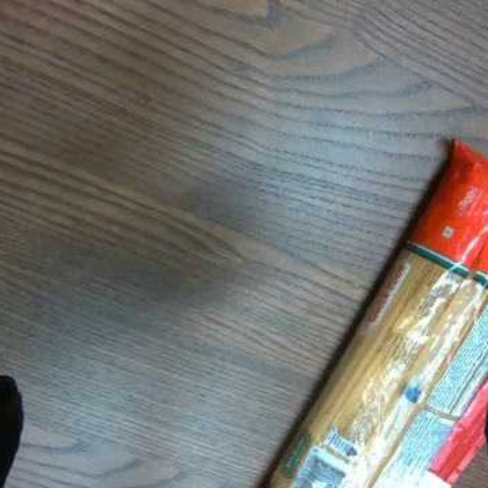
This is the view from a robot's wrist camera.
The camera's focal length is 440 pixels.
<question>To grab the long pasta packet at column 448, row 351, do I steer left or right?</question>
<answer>right</answer>
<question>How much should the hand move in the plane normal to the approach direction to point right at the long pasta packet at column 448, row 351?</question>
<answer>right by 11.7 cm, then down by 9.5 cm</answer>
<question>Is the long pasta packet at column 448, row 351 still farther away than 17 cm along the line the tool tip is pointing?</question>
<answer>no</answer>
